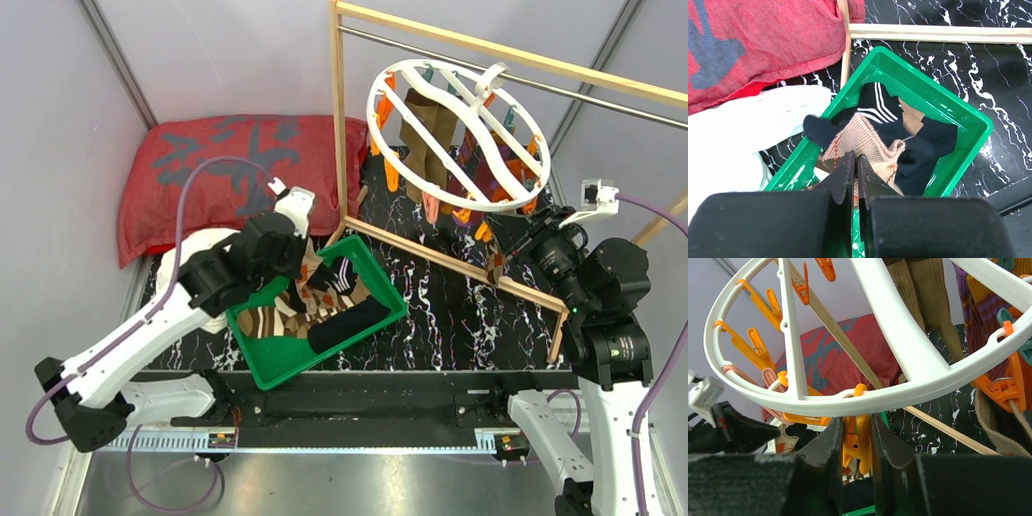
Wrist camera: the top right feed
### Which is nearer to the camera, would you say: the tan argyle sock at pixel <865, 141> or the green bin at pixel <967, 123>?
The tan argyle sock.

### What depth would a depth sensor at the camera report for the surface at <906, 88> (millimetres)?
416 mm.

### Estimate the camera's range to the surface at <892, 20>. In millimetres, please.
442 mm.

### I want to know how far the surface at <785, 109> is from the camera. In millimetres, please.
396 mm.

